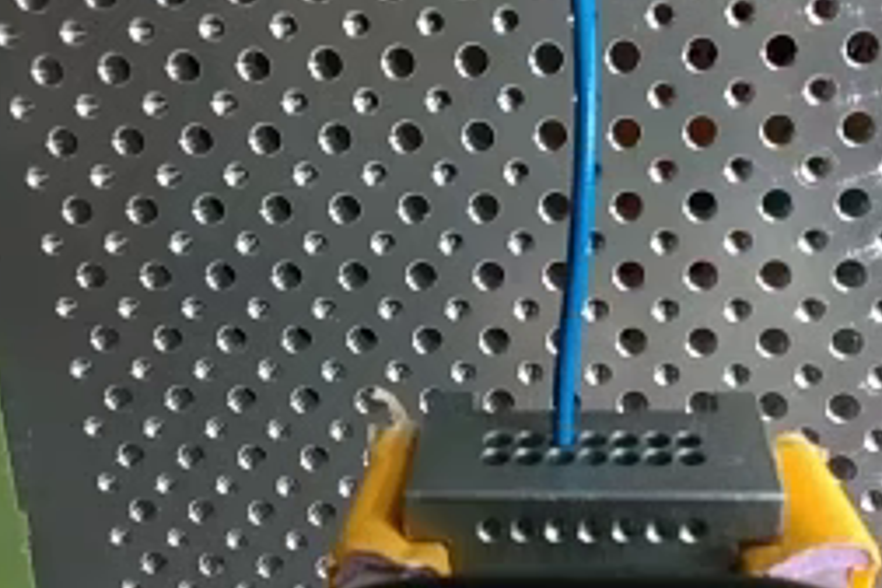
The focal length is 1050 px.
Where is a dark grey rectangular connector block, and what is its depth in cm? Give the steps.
Location: (649, 502)
Edges: (411, 483), (778, 483)
Span in the image = 778 - 411 = 367 px
Actual span: about 4.2 cm
Distance from the camera = focal length * actual span / span in the image = 1050 * 4.2 / 367 = 12.0 cm
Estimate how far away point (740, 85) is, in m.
0.278
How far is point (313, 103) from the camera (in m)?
0.288
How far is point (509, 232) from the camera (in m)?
0.295
